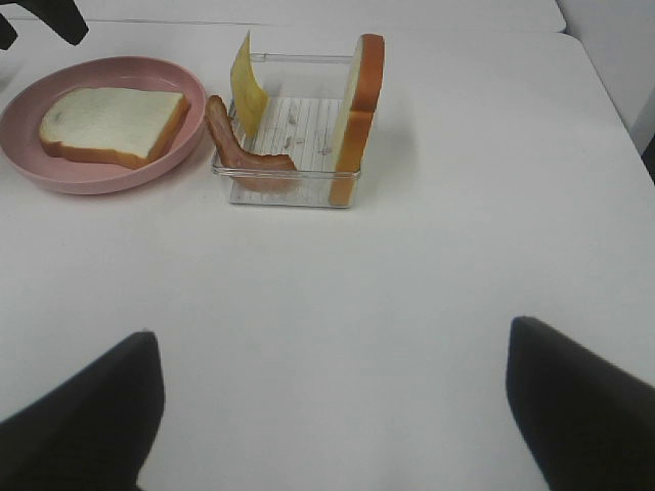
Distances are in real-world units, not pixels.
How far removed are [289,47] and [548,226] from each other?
0.392m

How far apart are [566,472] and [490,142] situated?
47.4cm

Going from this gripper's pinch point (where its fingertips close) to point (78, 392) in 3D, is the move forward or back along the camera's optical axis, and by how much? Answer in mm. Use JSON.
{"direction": "back", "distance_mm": 31}

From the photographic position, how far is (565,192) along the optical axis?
19.14 inches

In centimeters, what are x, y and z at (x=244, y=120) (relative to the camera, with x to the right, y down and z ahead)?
(-8.5, -10.9, 52.0)

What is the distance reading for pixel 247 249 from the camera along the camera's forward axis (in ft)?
1.465

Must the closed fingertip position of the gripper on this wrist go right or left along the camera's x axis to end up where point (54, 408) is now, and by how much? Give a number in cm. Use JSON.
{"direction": "left", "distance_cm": 4.5}

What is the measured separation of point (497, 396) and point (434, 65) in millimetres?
414

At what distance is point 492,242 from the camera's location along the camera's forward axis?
1.470 ft

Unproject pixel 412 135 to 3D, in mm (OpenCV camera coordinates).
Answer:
(91, -98, 544)

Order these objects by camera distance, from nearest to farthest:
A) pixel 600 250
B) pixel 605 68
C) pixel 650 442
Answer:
pixel 650 442 → pixel 600 250 → pixel 605 68

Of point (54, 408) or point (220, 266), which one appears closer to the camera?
point (54, 408)

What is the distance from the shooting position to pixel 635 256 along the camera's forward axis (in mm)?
437

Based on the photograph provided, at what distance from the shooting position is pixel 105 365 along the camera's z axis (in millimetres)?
98

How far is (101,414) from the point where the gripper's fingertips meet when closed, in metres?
0.050

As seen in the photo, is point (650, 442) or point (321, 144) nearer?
point (650, 442)

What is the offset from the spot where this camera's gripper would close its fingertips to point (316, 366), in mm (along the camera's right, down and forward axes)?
(-8, 70, 253)

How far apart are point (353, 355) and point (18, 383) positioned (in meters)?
0.239

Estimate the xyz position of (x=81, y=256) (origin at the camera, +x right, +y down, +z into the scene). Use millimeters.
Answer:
(-211, 25, 443)

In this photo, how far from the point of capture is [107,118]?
0.524 m

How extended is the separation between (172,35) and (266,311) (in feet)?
1.481

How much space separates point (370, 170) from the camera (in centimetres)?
51.0

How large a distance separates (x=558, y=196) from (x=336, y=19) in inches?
15.53

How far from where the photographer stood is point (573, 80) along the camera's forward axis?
23.73 inches

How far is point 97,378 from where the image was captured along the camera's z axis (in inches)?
3.67

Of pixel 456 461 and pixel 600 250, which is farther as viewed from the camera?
pixel 600 250

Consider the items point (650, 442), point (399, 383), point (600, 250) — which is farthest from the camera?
point (600, 250)
